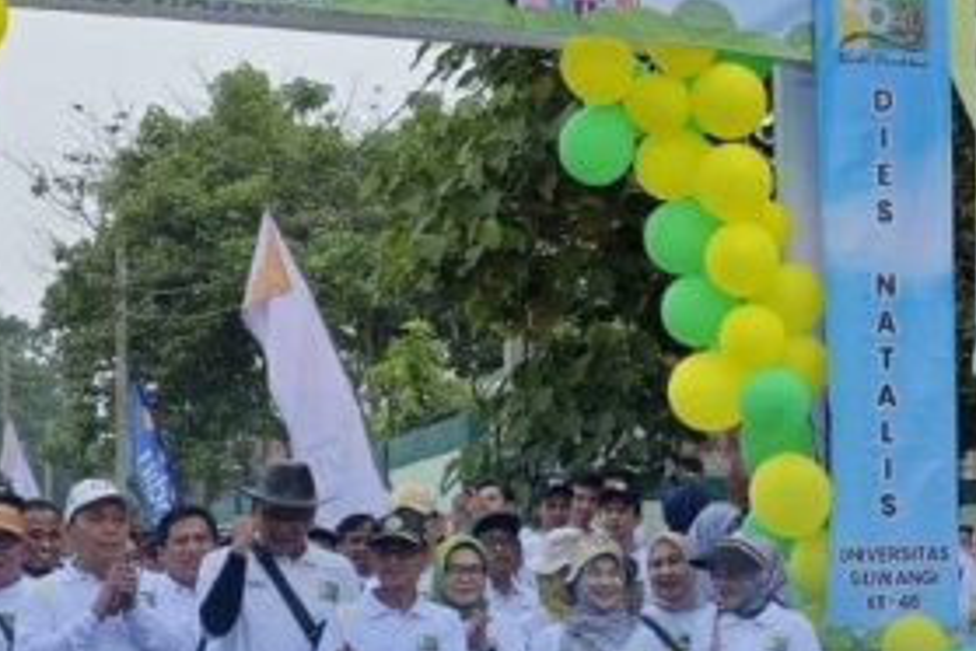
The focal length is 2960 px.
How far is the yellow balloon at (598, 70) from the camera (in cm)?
1043.8
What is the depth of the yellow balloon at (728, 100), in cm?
1041.4
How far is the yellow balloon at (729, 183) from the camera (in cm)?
1017.2
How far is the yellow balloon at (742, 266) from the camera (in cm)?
1000.8
